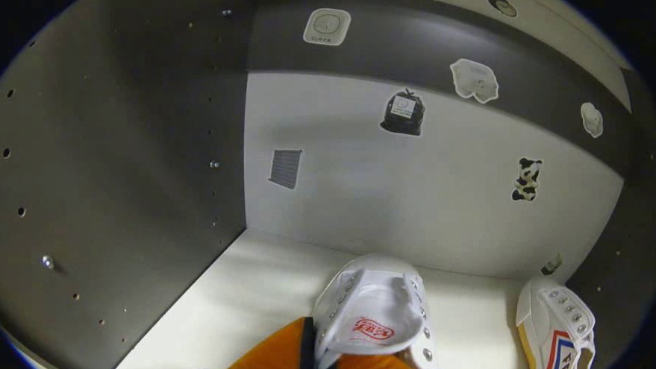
camera depth of the point at [283, 273]:
8.4 inches.
Euclidean the point at [163, 285]–the point at [260, 297]:
3.4 inches.
the point at [444, 314] depth estimate:
6.9 inches.
